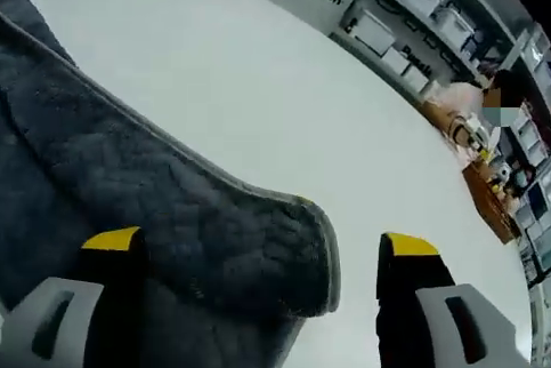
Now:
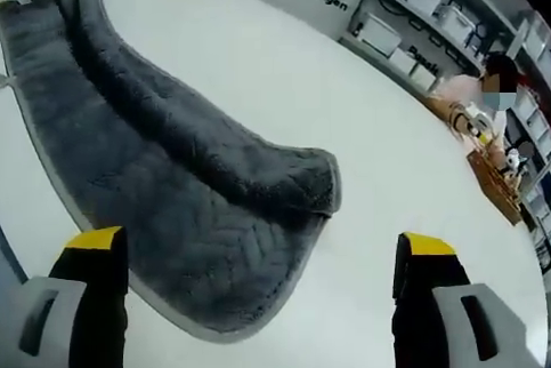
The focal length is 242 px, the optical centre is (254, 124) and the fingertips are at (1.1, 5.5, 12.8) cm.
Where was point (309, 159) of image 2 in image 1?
[296, 221]
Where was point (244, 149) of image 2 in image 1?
[200, 221]
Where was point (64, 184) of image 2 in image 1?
out of view
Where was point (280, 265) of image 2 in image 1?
out of view
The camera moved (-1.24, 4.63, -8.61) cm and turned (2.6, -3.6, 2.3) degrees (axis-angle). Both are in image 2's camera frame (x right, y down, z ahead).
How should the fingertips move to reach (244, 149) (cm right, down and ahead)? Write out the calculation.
Match in image 1: (200, 221)
Lens distortion: small
With the camera's turn undone = (200, 221) rotated by (-2.6, 3.6, -2.3) degrees = (219, 235)
Shift in y = 235 - 149 = 86 px
Pixels from centre = 235 - 124 = 111 px
Depth = (focal length * move down - pixels from centre * move ahead) / shift = (242 * 4.63 - 111 * (-8.61)) / 86 = (1120.46 - (-955.71)) / 86 = 2076.17 / 86 = 24.1 cm
Right of the camera = (x - centre x) * depth / focal length = (244 - 254) * 24.1 / 242 = -1.0 cm
Down from the camera = (y - centre y) * depth / focal length = (149 - 124) * 24.1 / 242 = 2.5 cm
From the fingertips = (right, down, depth) - fingertips = (-1.0, 2.5, 24.1) - (1.1, 5.5, 12.8) = (-2.1, -3.0, 11.3) cm
Between the fingers? no
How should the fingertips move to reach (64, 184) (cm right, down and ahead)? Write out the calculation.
Match in image 1: out of view, so can't triangulate
Depth by eye ≈ 14.0 cm
Right of the camera ≈ -14.7 cm
Down from the camera ≈ 4.6 cm
From the fingertips = (right, down, depth) - fingertips = (-14.7, 4.6, 14.0) - (1.1, 5.5, 12.8) = (-15.8, -0.9, 1.2) cm
Between the fingers? no
